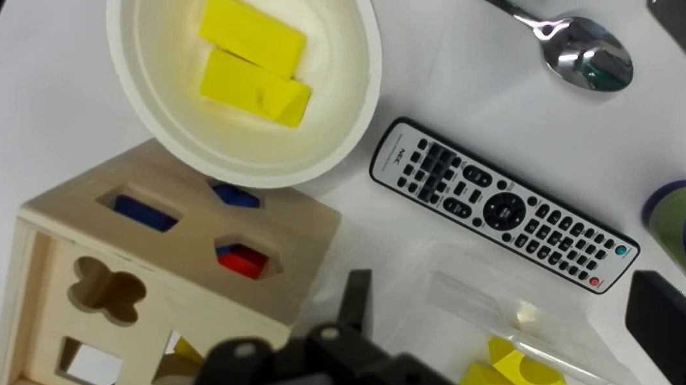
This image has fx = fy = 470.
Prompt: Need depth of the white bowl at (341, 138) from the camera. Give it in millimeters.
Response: 285 mm

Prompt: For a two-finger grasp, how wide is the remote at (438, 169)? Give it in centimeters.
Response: 4.8 cm

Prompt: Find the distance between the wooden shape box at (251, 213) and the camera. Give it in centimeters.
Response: 30.8 cm

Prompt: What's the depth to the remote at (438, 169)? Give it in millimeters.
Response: 325 mm

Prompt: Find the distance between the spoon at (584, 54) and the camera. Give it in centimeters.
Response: 29.0 cm

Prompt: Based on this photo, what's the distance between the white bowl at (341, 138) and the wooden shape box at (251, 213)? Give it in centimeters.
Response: 8.0 cm

